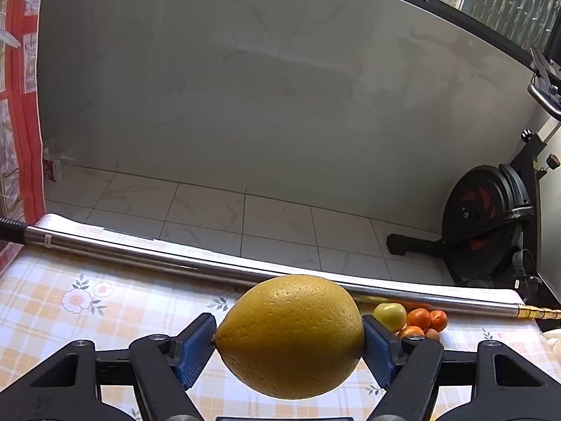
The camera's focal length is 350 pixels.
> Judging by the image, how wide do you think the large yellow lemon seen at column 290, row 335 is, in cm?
5.4
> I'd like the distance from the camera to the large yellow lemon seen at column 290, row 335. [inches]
4.7
